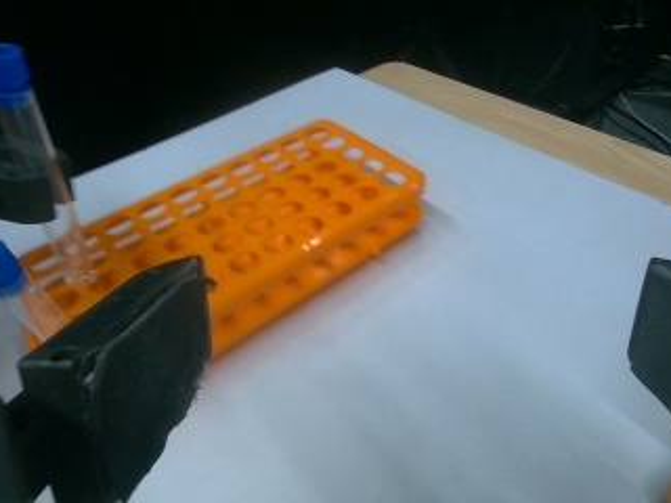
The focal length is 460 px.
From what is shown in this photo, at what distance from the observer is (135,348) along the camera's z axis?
0.067 m

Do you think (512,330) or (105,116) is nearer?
(512,330)

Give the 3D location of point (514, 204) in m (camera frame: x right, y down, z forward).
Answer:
(0.139, -0.036, 0.341)

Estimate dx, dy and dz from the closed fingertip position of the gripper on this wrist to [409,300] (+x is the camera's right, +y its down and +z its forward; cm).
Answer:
(3.0, 2.3, 17.6)

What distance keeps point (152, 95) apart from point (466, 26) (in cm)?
95.5

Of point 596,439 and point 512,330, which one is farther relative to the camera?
point 512,330

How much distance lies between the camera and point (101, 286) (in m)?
0.265

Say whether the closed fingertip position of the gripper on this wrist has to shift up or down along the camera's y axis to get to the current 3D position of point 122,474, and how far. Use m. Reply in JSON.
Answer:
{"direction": "down", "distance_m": 0.022}

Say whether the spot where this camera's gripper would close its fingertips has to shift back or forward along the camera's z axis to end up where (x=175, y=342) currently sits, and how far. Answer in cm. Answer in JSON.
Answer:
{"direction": "back", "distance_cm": 3.5}

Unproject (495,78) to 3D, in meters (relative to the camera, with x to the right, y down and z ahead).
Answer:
(0.525, -0.565, 1.445)

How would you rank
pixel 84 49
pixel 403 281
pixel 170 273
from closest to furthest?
pixel 170 273 < pixel 403 281 < pixel 84 49

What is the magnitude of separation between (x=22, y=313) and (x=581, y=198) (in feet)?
1.163

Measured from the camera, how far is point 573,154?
410mm

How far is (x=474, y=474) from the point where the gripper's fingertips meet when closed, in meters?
0.145

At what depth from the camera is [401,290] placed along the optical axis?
295 mm

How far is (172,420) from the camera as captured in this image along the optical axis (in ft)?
0.251

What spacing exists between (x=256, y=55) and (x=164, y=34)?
252mm

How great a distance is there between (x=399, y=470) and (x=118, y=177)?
1.215 ft

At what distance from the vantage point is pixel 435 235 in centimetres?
32.8

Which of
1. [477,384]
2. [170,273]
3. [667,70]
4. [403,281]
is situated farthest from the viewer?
[667,70]

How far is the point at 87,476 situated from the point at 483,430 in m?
0.202

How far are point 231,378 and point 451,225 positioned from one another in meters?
0.185

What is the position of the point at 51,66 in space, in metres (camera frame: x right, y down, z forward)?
(-0.522, -0.343, 0.879)

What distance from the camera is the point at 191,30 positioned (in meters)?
1.042

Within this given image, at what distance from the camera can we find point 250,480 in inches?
8.78

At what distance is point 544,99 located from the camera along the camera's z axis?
56.12 inches

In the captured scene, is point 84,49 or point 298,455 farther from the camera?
point 84,49
